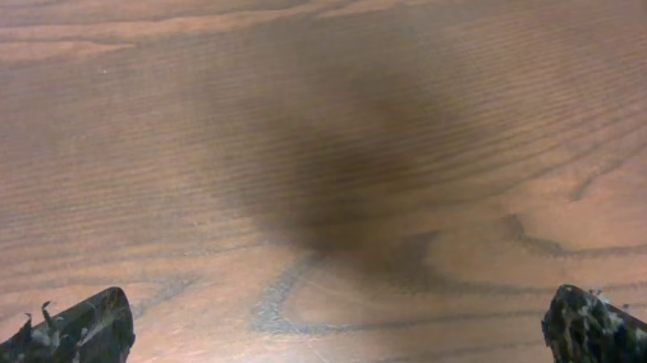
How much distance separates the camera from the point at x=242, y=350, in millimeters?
About 251 millimeters
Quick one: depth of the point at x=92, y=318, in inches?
About 3.2 inches
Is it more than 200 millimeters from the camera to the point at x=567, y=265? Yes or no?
Yes
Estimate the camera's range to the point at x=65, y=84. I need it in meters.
About 0.305 meters
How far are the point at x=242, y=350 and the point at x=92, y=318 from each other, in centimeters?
About 18.6 centimeters
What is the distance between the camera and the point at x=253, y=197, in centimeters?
About 28.0 centimeters
